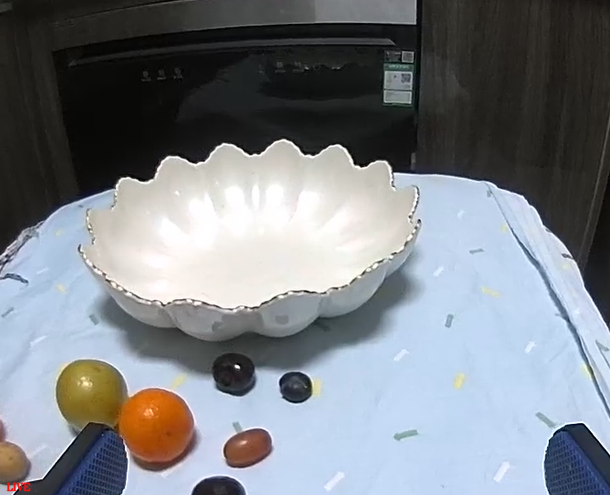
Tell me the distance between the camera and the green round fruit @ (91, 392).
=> Around 0.275 m.
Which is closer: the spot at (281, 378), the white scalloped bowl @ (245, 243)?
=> The spot at (281, 378).
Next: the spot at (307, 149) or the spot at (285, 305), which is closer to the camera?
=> The spot at (285, 305).
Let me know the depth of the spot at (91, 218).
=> Around 0.402 m.
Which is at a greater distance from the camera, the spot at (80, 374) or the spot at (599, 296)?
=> The spot at (599, 296).
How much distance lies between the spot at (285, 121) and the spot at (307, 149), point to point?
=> Around 0.056 m.
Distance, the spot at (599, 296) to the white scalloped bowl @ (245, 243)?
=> Around 0.635 m.
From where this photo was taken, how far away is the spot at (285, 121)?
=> Around 0.751 m.
